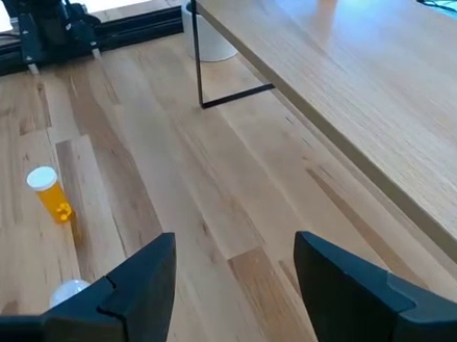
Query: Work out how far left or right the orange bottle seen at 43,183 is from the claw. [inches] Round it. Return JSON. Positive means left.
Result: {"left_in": 7}
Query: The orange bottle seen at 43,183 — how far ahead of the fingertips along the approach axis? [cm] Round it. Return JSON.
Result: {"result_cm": 20}
